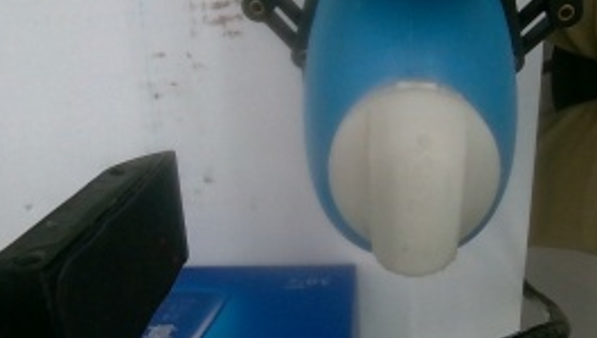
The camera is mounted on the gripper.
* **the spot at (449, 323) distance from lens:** 41 cm.
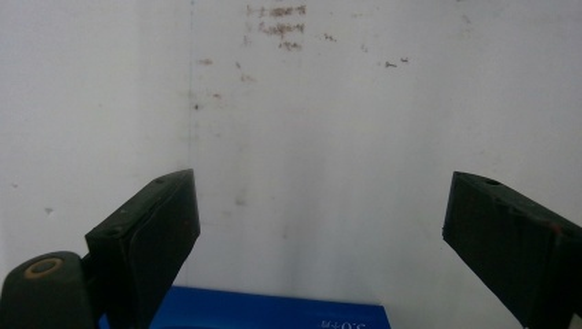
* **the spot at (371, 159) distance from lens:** 21 cm.
